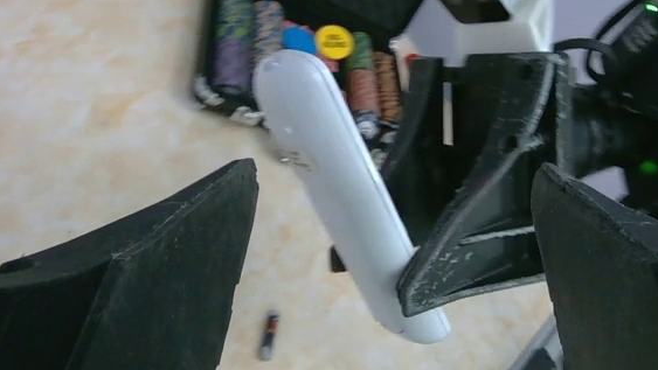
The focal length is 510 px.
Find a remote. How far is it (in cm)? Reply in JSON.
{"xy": [341, 192], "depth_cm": 18.5}
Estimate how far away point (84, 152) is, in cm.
44.2
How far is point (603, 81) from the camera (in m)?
0.278
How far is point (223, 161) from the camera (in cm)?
52.8
